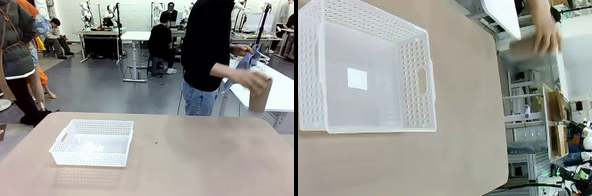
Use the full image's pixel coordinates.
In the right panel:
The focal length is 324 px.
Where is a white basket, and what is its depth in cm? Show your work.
Position in the image: (364, 62)
Opposite edges: (364, 2), (367, 133)
Size in the image = √((367 - 364)² + (133 - 2)²) = 131 px
Actual size ≈ 21.5 cm
Depth = focal length · actual size / size in the image = 324 · 21.5 / 131 = 53.2 cm
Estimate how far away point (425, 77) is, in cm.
66.5
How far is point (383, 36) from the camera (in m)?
0.630
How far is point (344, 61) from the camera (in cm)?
54.7
